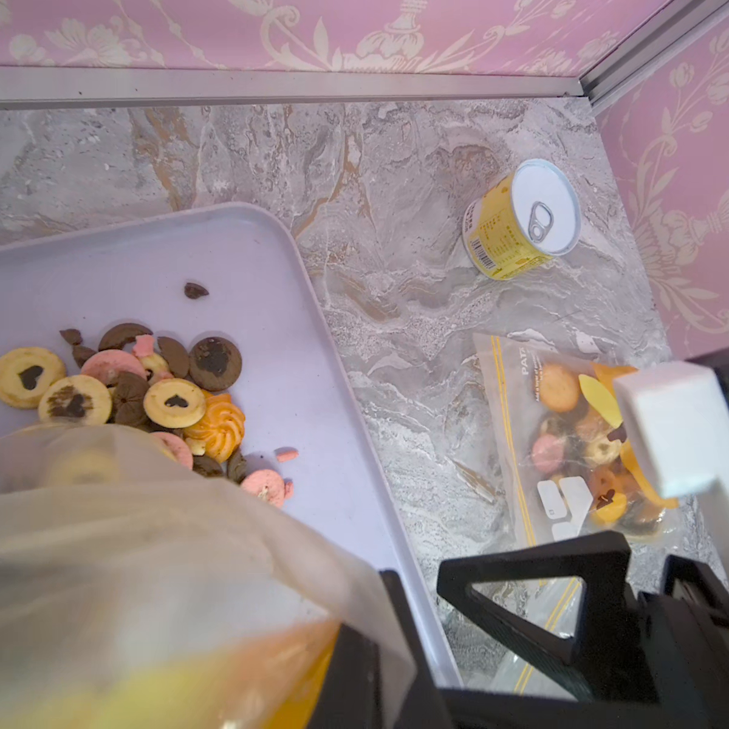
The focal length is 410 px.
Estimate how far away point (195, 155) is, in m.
0.27
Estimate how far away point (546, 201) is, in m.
0.33
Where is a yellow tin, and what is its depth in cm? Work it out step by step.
Position in the image: (522, 223)
Endpoints: (465, 243), (574, 194)
Size in pixels = sqrt((574 - 465)^2 + (243 - 194)^2) = 120 px
True size: about 9.4 cm
Depth = focal length * true size / size in pixels = 410 * 9.4 / 120 = 32.1 cm
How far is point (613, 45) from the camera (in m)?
0.47
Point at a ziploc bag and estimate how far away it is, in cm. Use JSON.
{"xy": [574, 482], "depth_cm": 34.1}
